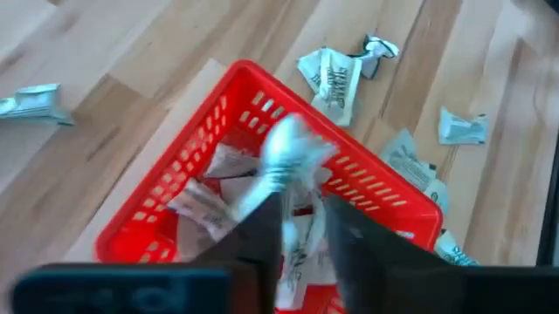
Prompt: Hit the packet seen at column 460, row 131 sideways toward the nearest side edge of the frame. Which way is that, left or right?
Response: right

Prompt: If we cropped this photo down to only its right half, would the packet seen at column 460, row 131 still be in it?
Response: yes

